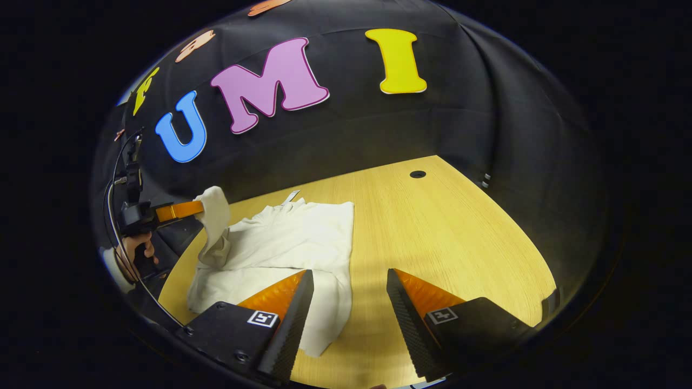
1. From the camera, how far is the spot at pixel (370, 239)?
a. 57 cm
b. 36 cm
b
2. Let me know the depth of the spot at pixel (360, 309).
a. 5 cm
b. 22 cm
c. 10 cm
b
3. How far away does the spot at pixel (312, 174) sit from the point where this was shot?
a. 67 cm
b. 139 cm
a
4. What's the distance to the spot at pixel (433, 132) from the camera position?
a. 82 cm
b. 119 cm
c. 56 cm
c
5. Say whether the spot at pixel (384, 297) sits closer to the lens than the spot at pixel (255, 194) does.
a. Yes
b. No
a
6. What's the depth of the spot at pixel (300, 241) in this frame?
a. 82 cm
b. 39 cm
b
